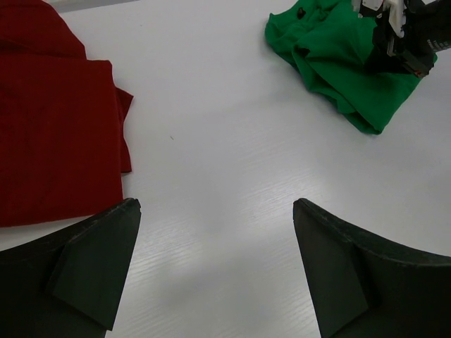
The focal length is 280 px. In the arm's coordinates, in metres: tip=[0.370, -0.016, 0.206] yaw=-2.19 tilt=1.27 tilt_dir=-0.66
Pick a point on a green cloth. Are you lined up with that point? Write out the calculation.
Green cloth: pixel (328, 44)
Spot straight below the gripper: (203, 245)
Gap right in the image ≈ 0.163 m
Gap up in the image ≈ 0.264 m
Image right, in the arm's axes = (cos(yaw), sin(yaw)) = (cos(-2.19), sin(-2.19)) = (-0.580, -0.814)
Image up, in the arm's axes = (-sin(yaw), cos(yaw)) = (0.814, -0.580)
Move = gap right × image right + gap up × image up = 0.163 × (-0.580, -0.814) + 0.264 × (0.814, -0.580) = (0.120, -0.286) m
Goal = tip + move = (0.370, -0.016) + (0.120, -0.286) = (0.490, -0.302) m
Distance to move = √(0.120² + (-0.286)²) = 0.310 m
Lined up (within 0.02 m)? 0.310 ≥ 0.02, so no
